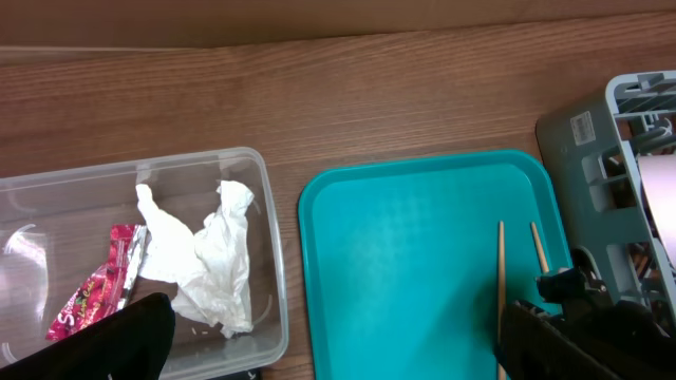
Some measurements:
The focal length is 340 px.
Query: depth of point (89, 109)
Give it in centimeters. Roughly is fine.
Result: Maybe 40 cm.
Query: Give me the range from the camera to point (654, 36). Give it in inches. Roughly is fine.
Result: It's 19 in away.
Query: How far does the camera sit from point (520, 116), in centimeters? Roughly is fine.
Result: Close to 45 cm.
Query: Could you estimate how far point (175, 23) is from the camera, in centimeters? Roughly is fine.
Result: Close to 39 cm.
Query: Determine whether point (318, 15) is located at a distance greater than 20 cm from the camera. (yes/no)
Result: yes
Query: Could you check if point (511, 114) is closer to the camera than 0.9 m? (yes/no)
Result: yes
